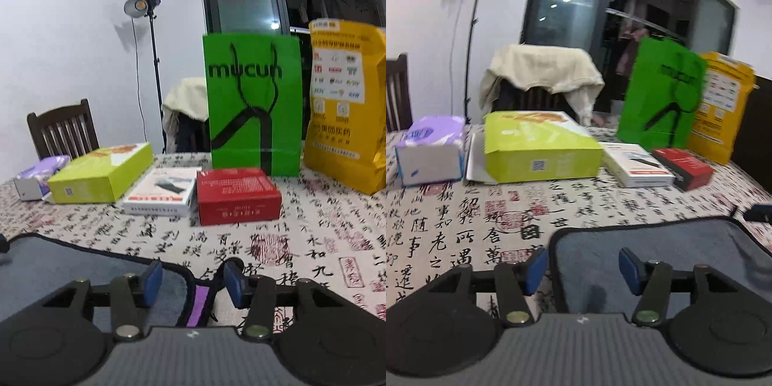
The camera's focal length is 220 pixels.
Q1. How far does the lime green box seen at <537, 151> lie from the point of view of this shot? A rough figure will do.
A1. 286 millimeters

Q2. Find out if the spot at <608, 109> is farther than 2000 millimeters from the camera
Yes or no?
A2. yes

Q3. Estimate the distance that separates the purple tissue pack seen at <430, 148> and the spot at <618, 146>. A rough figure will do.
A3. 328 millimeters

